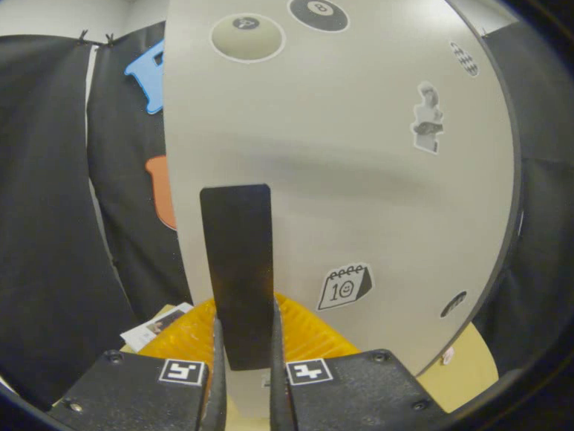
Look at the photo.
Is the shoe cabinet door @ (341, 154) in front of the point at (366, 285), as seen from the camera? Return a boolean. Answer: true
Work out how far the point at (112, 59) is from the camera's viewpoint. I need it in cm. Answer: Looks like 64.1 cm.
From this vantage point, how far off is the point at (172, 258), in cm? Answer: Around 83.2 cm.
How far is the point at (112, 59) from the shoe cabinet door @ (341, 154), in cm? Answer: That's roughly 118.3 cm.
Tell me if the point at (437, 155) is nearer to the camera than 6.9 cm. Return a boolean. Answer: false
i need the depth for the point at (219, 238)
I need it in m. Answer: Maybe 0.110 m.
